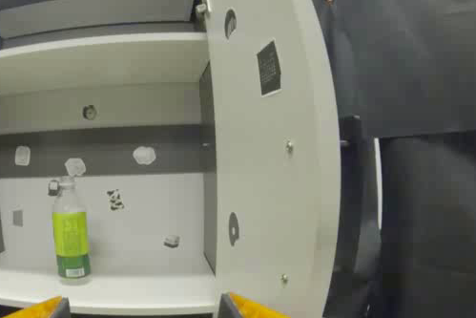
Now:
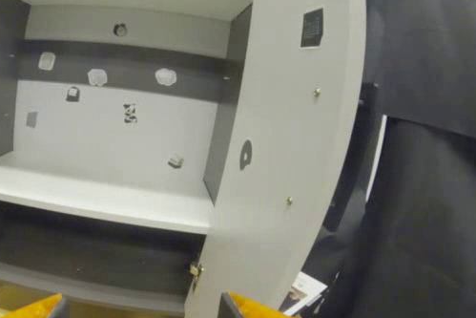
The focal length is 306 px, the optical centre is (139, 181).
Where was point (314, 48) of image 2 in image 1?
[276, 92]
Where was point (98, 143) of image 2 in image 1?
[89, 232]
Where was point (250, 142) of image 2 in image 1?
[235, 215]
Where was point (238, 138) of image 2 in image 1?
[223, 209]
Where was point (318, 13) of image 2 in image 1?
[270, 49]
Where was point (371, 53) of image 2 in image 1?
[346, 79]
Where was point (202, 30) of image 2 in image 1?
[172, 97]
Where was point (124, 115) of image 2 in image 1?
[109, 202]
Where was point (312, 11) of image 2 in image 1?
[264, 48]
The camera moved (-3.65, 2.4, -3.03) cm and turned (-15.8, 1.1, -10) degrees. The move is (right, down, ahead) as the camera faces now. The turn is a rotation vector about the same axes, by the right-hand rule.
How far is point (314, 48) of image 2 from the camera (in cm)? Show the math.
In image 1: (276, 92)
Lens distortion: too large to triangulate
Depth ≈ 20.4 cm
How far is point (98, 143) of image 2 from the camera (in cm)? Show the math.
In image 1: (89, 232)
Lens distortion: too large to triangulate
Depth ≈ 75.6 cm
